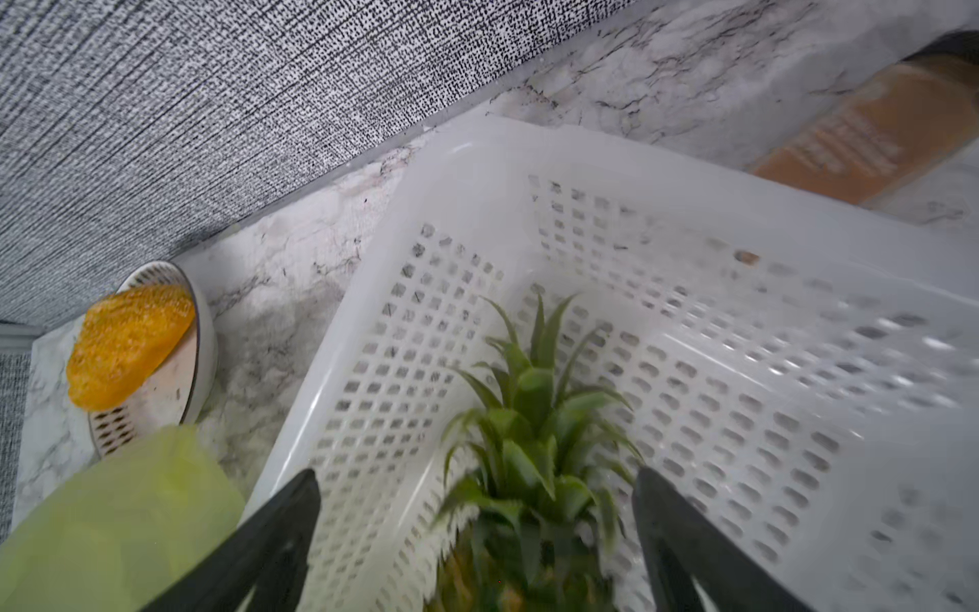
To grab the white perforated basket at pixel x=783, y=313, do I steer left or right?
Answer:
Pretty sure it's right.
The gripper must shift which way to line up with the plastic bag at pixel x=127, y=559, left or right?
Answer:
The plastic bag at pixel x=127, y=559? left.
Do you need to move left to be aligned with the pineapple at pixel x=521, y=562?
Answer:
no
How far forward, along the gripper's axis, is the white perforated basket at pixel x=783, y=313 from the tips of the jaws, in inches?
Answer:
2.1 in forward.
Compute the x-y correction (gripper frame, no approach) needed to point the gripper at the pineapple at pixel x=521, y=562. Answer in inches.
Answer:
The in-plane displacement from the gripper axis to the pineapple at pixel x=521, y=562 amounts to 0.7 in right and 2.3 in down.
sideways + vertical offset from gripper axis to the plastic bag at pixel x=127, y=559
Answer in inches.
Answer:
The gripper should go 8.5 in left and 5.6 in down.
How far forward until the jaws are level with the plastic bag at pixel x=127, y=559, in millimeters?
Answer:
57 mm.
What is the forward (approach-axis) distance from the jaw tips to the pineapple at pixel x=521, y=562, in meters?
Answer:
The pineapple at pixel x=521, y=562 is 0.014 m ahead.
